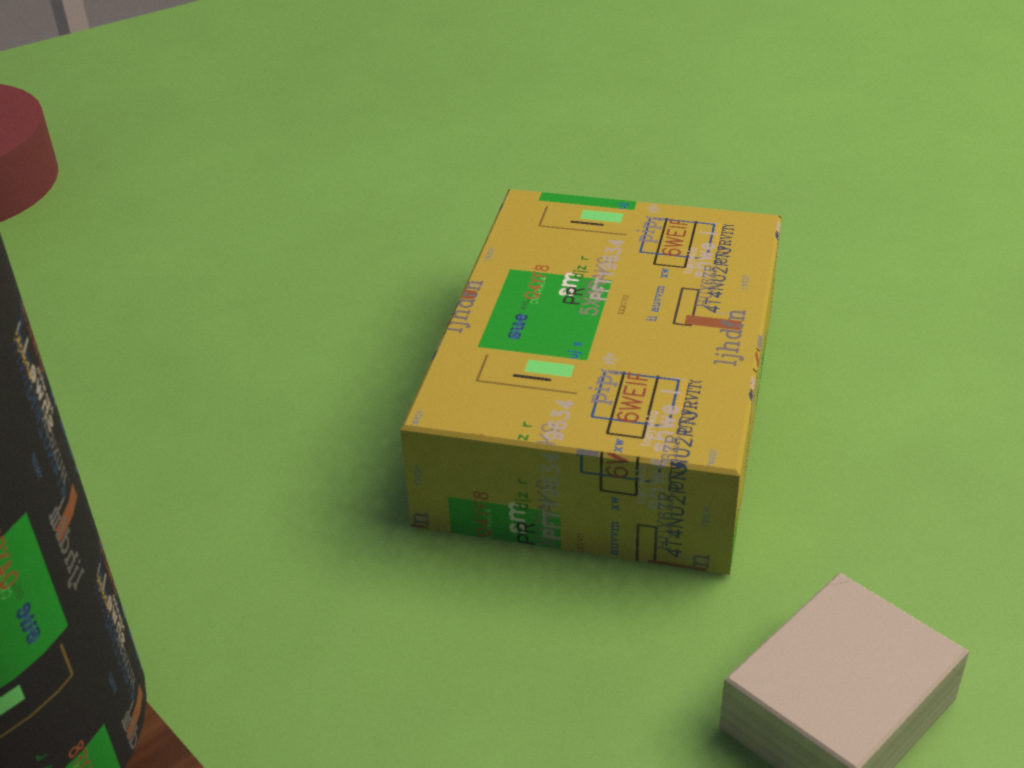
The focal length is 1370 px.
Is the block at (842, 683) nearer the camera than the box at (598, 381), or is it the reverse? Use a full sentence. Weighing the block at (842, 683) against the box at (598, 381) for camera distance, the nearer is the block.
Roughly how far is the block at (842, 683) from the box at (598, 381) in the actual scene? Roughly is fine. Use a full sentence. The distance of the block at (842, 683) from the box at (598, 381) is about 8cm.
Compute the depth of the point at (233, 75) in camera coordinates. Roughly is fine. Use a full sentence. Judging by eye, the point at (233, 75) is 46cm from the camera.
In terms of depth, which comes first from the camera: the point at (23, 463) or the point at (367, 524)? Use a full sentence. Weighing the point at (23, 463) against the point at (367, 524) for camera distance, the nearer is the point at (23, 463).
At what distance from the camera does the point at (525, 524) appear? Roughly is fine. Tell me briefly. Measured from the camera, the point at (525, 524) is 28cm away.
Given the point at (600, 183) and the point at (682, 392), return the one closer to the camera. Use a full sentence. Between the point at (600, 183) and the point at (682, 392), the lens is nearest to the point at (682, 392).
